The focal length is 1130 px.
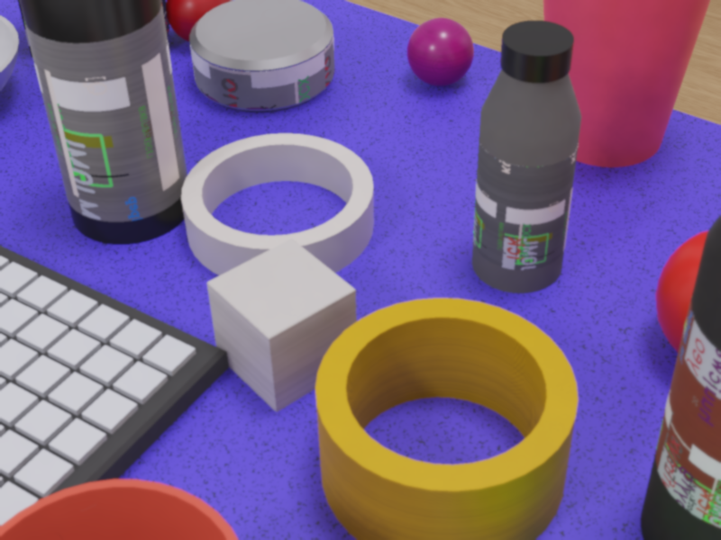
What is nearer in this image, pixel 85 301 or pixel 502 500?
pixel 502 500

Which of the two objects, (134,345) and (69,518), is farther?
(134,345)

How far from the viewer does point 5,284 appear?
1.719 ft

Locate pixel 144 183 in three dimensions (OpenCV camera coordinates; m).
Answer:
(-0.105, -0.042, 0.551)

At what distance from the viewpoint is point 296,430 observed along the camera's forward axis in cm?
47.6

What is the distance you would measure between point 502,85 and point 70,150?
208 millimetres

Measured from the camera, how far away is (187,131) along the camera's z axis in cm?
64.7

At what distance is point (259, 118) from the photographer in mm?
656

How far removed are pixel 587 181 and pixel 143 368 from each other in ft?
0.859

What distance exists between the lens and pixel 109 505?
357 mm

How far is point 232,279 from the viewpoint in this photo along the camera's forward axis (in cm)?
48.1

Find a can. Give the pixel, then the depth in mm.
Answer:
(262, 54), 642 mm

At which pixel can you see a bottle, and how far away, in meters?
[526,160], 0.487 meters

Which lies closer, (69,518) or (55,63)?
(69,518)

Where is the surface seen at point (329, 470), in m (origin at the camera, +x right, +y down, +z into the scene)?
(-0.012, 0.076, 0.428)

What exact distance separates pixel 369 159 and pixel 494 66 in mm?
124

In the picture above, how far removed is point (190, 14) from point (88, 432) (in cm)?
32.5

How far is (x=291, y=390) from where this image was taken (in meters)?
0.482

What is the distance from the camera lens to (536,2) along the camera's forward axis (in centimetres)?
208.6
